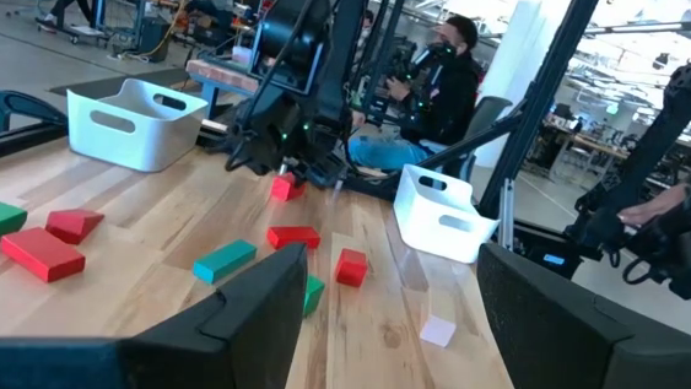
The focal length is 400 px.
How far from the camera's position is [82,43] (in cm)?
448.0

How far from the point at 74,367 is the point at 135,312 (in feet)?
1.11

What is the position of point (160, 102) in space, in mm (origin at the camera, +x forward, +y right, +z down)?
(718, -328, -163)

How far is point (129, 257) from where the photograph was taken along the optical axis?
391mm

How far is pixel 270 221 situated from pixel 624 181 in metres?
0.71

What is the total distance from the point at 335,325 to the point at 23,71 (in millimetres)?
3936

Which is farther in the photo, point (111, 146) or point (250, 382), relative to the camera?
point (111, 146)

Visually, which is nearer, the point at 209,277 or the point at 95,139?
the point at 209,277

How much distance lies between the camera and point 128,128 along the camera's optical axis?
0.55 metres

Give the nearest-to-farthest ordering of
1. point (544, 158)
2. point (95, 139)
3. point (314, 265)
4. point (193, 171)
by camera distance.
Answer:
point (314, 265), point (95, 139), point (193, 171), point (544, 158)

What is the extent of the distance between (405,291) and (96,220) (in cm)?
35.0

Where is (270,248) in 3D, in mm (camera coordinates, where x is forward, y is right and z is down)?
(484, -89, 65)

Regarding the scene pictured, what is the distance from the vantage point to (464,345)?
1.382 feet

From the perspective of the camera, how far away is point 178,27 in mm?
4031

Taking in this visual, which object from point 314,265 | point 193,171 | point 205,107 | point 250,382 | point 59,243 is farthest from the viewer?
point 205,107

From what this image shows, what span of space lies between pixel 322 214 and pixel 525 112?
42.0cm

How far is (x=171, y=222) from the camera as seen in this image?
0.47m

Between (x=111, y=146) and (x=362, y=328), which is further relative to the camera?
(x=111, y=146)

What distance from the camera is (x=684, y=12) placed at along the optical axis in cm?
359.6

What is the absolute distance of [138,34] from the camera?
4.24 metres

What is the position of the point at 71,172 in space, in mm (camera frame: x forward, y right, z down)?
(505, -339, -27)

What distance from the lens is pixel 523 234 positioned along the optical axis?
824 mm

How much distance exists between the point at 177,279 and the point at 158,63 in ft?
15.31
